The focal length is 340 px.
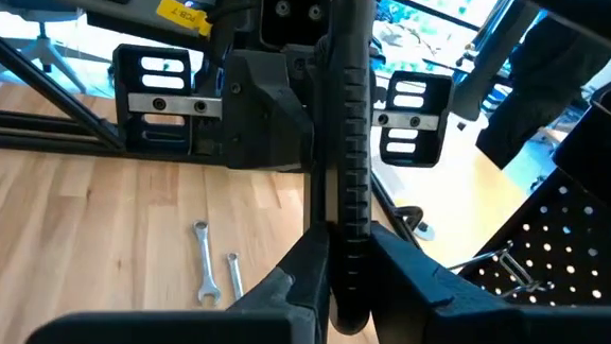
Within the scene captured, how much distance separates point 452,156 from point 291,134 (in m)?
1.063

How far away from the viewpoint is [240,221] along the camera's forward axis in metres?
0.550

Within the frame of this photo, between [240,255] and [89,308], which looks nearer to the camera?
[89,308]

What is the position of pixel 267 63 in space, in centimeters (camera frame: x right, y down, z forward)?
(-1.6, -4.6, 14.7)

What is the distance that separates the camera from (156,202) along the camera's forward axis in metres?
0.524

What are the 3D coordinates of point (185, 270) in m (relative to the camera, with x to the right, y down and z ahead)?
(-0.159, 0.130, 0.455)

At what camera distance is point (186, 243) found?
19.11 inches

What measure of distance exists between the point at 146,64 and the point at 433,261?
162mm

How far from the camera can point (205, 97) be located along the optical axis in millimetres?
169

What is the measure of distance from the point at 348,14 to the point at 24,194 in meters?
0.535

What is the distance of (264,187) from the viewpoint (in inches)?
24.82

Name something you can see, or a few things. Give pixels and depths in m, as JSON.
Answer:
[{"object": "ribbed black handle", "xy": [351, 215], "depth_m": 0.096}]

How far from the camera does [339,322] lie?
0.095 m

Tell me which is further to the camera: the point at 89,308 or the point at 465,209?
the point at 465,209

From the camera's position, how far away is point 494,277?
346 millimetres

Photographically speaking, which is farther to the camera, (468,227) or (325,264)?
(468,227)

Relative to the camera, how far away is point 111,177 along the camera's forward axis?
1.742 feet

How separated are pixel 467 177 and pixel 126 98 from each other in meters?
0.979
